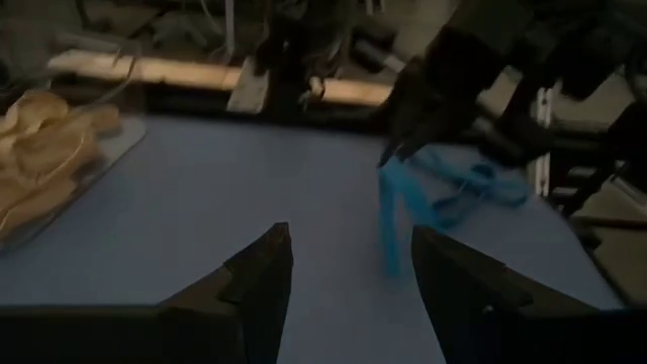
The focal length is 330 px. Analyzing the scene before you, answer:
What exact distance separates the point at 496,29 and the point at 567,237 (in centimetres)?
30.8

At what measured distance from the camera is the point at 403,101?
0.279 meters

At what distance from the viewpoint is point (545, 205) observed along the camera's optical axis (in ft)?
1.447

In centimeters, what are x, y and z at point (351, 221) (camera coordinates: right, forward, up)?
(2.8, 36.7, -4.1)

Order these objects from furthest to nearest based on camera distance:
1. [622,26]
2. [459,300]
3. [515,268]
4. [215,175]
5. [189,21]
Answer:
[189,21]
[215,175]
[515,268]
[622,26]
[459,300]

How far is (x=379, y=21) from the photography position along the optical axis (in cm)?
28.2

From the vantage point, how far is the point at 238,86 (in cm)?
52.4

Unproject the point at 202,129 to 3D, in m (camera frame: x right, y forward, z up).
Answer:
(-0.173, 0.459, 0.077)

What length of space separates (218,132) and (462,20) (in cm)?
34.3

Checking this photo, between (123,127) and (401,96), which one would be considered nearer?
(401,96)

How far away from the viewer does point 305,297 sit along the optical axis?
11.37 inches

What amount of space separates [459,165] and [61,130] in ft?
1.646

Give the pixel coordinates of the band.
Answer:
[389,218]

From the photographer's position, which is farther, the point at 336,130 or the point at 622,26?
the point at 336,130

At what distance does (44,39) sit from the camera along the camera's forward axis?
0.456 meters

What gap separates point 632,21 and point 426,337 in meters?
0.292

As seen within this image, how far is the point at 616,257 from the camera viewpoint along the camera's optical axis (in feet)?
4.926

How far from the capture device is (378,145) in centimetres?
49.5
